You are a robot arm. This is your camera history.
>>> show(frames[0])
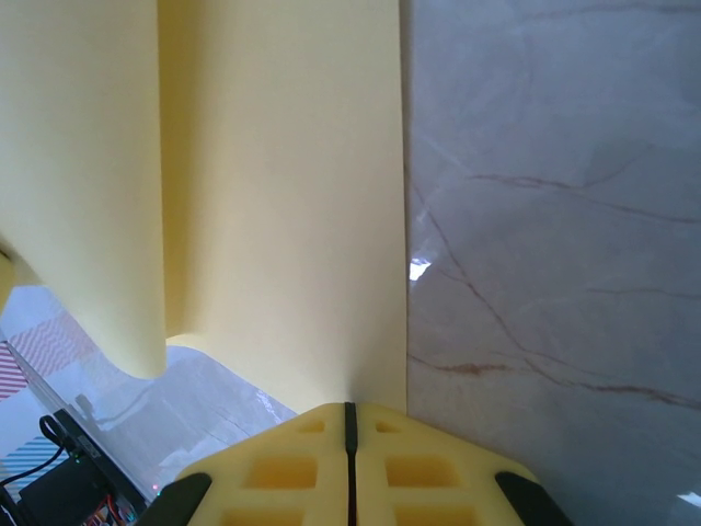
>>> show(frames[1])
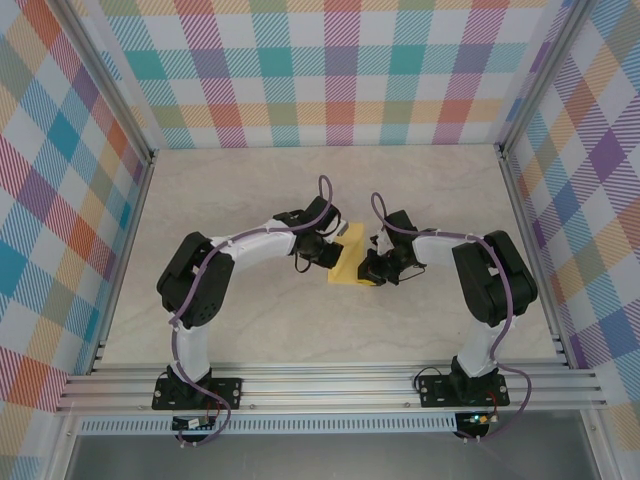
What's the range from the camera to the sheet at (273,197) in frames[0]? 3.1 inches.
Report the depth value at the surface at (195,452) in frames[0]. 7.7 inches.
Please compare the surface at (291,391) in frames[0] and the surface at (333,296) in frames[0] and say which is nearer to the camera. The surface at (333,296) in frames[0].
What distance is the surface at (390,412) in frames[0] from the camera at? 3.3 inches.
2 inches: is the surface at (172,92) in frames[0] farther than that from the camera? Yes.
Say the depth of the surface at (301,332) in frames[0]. 3.6 inches.
